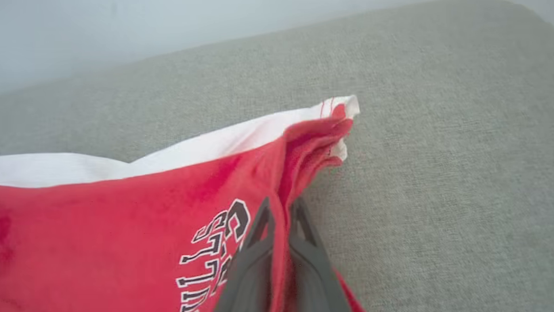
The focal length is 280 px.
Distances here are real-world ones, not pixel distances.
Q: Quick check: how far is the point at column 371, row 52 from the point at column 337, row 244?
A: around 187 mm
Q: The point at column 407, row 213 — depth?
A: around 162 mm
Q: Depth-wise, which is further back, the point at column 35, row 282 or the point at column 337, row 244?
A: the point at column 35, row 282
